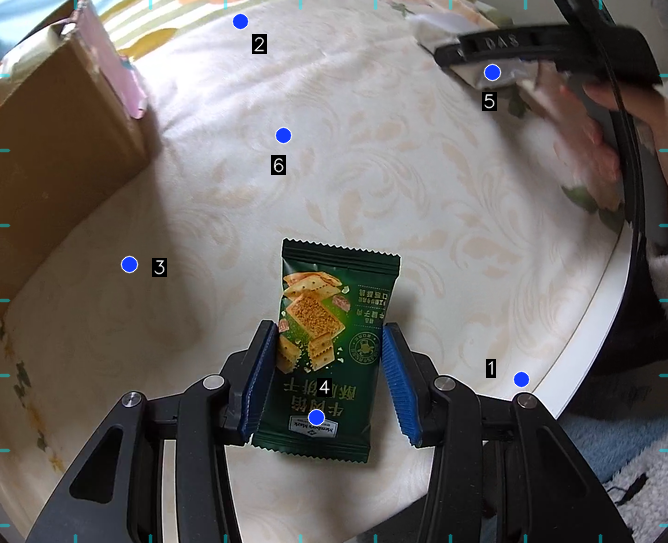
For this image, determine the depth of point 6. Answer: Its depth is about 15.3 cm.
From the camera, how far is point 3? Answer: Roughly 13.0 cm from the viewpoint.
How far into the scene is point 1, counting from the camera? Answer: I'd say 13.2 cm.
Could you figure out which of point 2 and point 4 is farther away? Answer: point 2
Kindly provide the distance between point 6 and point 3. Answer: I get 11.6 cm.
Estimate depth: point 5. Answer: About 15.1 cm from the camera.
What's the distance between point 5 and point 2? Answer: My estimate is 22.4 cm.
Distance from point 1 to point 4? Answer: The distance is about 11.9 cm.
